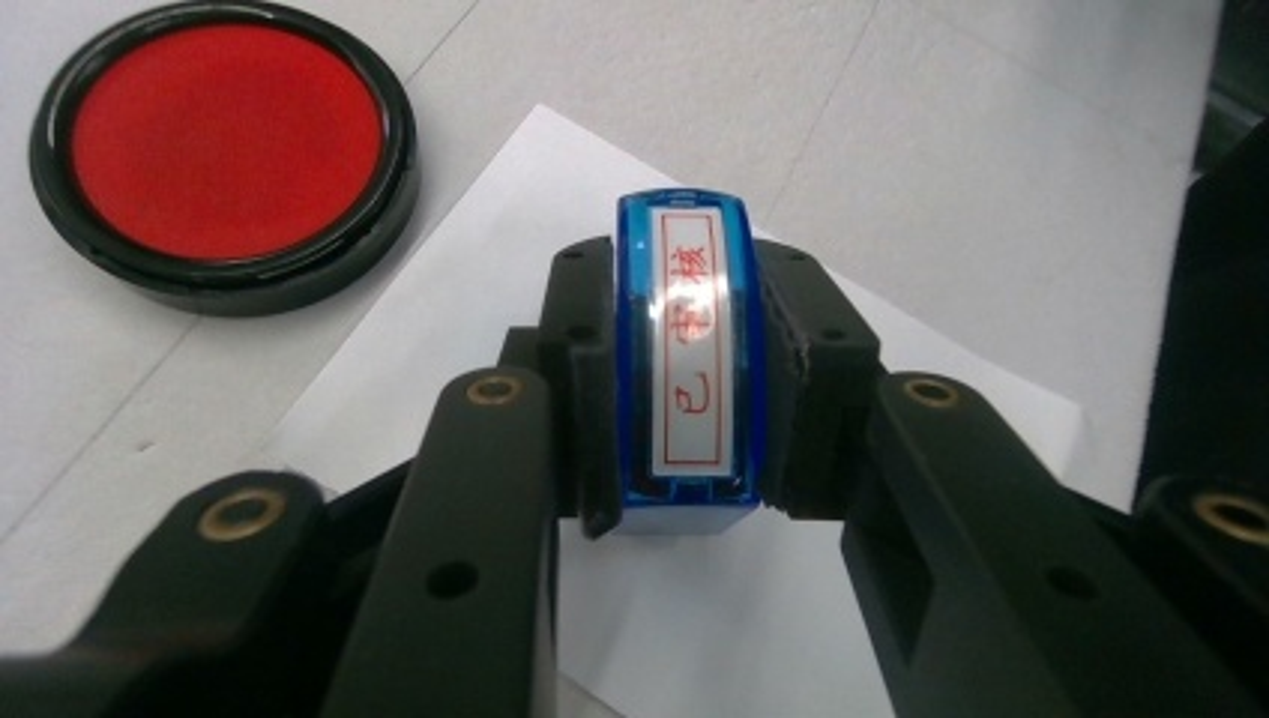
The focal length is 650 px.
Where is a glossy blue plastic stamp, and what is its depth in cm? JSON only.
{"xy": [689, 306], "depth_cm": 9.8}
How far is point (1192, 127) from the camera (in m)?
0.201
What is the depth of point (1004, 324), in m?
0.163
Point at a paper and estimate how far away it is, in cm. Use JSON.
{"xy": [710, 620], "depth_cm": 12.6}
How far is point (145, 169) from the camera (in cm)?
12.3
